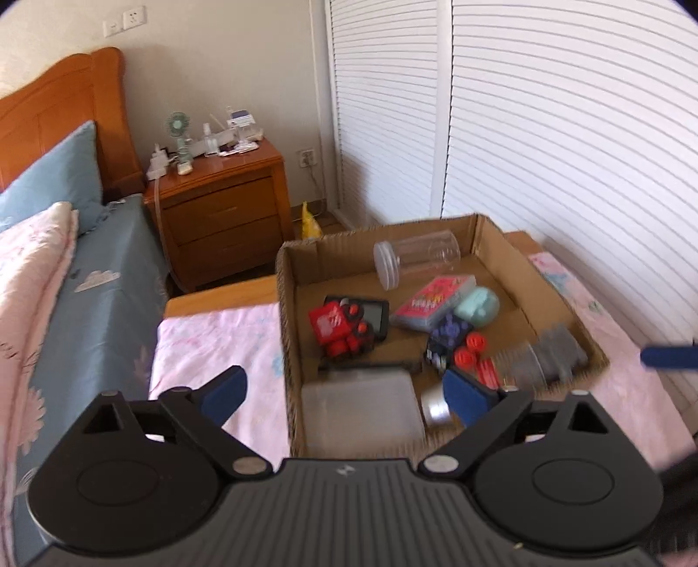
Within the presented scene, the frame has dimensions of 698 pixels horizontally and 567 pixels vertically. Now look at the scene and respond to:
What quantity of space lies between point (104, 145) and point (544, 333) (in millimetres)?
1288

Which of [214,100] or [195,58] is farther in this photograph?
[214,100]

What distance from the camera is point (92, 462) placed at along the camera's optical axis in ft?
0.155

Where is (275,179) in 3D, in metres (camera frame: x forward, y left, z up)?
(1.014, 0.231, 0.379)

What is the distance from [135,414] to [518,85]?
2.163 ft

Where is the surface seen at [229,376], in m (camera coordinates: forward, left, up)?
(0.124, 0.047, -0.034)

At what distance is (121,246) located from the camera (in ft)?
2.291

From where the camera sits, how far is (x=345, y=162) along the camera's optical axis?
136.6 cm

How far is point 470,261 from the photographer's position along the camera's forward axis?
400 mm

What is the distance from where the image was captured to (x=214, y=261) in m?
1.103

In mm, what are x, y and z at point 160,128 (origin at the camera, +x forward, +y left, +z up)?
(1021, 738, 659)

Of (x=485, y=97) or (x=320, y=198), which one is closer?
(x=485, y=97)

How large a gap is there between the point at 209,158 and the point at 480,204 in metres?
0.928

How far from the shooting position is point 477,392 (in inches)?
4.16

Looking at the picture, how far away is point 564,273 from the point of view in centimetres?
38.5

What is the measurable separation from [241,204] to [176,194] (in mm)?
223

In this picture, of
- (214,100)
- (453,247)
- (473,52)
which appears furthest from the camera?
(214,100)

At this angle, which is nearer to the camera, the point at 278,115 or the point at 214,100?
the point at 214,100

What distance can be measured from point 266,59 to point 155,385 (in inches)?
51.30

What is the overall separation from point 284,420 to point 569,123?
0.582 meters

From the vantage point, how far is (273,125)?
4.107ft

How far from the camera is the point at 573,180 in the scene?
42.0 cm

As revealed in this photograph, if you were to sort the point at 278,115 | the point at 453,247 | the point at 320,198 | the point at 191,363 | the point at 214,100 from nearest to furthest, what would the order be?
the point at 191,363 < the point at 453,247 < the point at 214,100 < the point at 278,115 < the point at 320,198
